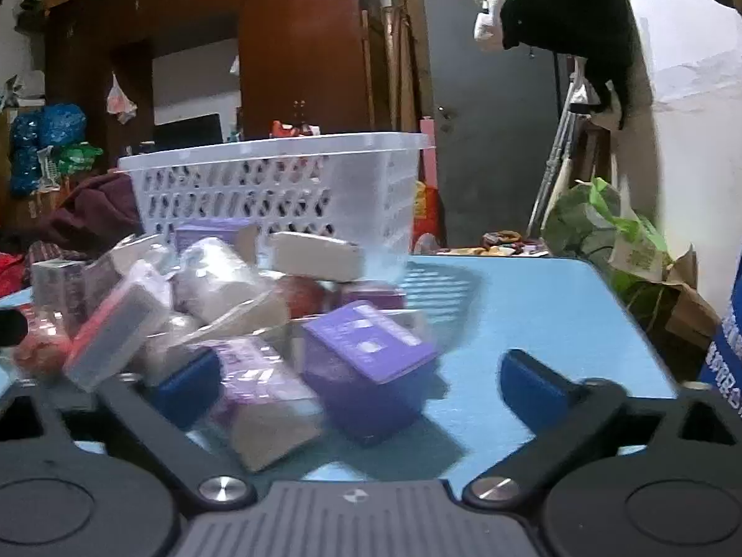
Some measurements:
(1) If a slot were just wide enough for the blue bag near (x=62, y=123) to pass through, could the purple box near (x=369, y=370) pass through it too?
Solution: Yes
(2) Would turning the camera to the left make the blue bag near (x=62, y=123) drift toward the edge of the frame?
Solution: No
